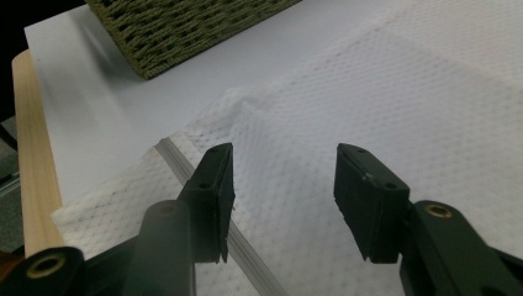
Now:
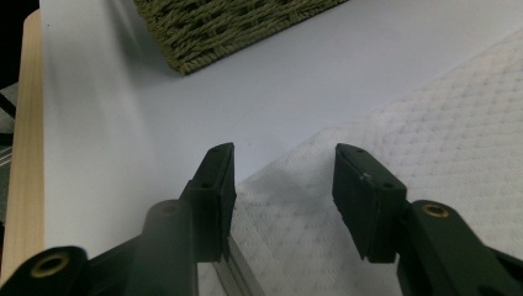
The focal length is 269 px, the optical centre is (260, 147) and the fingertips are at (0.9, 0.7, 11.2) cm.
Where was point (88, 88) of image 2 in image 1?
[78, 96]
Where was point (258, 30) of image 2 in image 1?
[197, 45]
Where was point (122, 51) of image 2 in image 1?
[100, 69]
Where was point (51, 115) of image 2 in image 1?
[53, 120]
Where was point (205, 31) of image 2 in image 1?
[159, 48]
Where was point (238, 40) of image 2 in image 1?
[183, 53]
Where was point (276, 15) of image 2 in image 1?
[207, 35]
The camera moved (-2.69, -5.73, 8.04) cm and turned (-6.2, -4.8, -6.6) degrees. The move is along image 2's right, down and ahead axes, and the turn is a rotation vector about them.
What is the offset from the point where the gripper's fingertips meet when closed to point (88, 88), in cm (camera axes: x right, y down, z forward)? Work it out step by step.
In image 1: (78, 96)
Lens distortion: small
Corrected for the turn = (78, 96) rotated by (6.2, 4.8, 6.6) degrees = (113, 49)
Parallax in y = 49 - 88 = -39 px
Pixels from centre = 49 - 147 = -98 px
Depth = (focal length * move down - pixels from centre * move ahead) / parallax = (269 * (-5.73) - (-98) * 8.04) / (-39) = (-1541.37 - (-787.92)) / (-39) = -753.45 / (-39) = 19.3 cm
Right of the camera: about -12.5 cm
Down from the camera: about -4.3 cm
From the fingertips = (right, down, depth) - fingertips = (-12.5, -4.3, 19.3) - (0.9, 0.7, 11.2) = (-13.4, -5.0, 8.1) cm
Between the fingers? no
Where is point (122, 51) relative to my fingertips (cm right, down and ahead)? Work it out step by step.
In image 1: (100, 69)
Lens distortion: small
Corrected for the turn = (100, 69) rotated by (6.2, 4.8, 6.6) degrees = (135, 24)
Parallax in y = 24 - 51 = -27 px
Pixels from centre = 24 - 147 = -123 px
Depth = (focal length * move down - pixels from centre * move ahead) / parallax = (269 * (-5.73) - (-123) * 8.04) / (-27) = (-1541.37 - (-988.92)) / (-27) = -552.45 / (-27) = 20.5 cm
Right of the camera: about -10.7 cm
Down from the camera: about -7.4 cm
From the fingertips = (right, down, depth) - fingertips = (-10.7, -7.4, 20.5) - (0.9, 0.7, 11.2) = (-11.6, -8.1, 9.3) cm
Between the fingers? no
